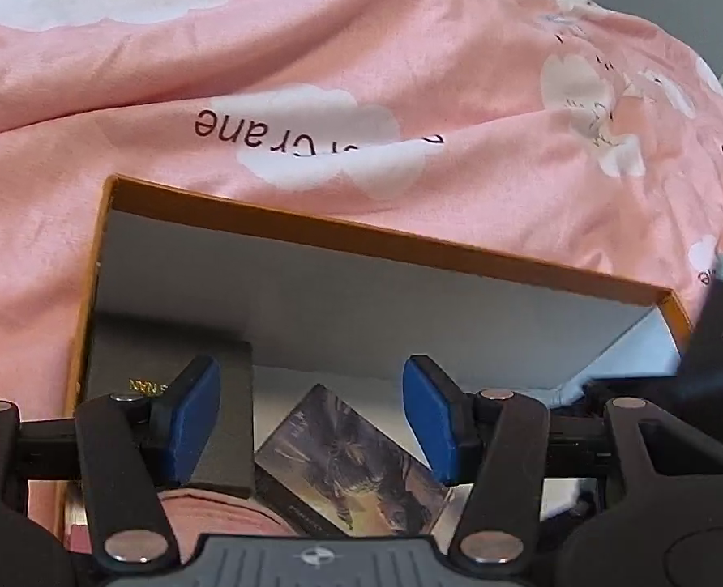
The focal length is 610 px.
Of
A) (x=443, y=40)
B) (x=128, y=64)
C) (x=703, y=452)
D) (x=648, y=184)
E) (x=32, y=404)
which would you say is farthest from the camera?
(x=648, y=184)

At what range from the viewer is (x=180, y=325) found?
267 millimetres

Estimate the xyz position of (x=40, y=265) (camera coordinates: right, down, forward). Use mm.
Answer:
(-153, -10, 261)

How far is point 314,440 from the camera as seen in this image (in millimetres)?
274

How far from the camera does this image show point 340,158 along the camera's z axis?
0.374 meters

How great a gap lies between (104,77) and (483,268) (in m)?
0.232

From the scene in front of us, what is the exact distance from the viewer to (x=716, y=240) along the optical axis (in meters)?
0.650

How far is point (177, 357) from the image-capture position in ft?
0.843

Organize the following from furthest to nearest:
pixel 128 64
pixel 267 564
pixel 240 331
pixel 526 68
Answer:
pixel 526 68, pixel 128 64, pixel 240 331, pixel 267 564

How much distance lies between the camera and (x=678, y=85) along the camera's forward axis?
105.9 centimetres

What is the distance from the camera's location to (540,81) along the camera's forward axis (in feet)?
1.749

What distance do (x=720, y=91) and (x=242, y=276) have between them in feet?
4.373

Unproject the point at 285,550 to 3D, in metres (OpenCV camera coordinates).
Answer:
(-0.008, 0.029, 0.064)

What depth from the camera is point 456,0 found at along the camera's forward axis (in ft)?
1.515

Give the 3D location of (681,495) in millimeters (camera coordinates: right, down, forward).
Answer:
(42, 27, 69)

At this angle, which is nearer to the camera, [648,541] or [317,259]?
[648,541]

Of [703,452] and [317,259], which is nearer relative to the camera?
[703,452]

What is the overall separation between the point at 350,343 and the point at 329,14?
25.1 centimetres

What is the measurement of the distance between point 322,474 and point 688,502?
21.4cm

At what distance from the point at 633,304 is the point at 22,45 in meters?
0.377

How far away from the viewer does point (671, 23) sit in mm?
2015

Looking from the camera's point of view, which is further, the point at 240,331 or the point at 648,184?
the point at 648,184

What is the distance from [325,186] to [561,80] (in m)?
0.338
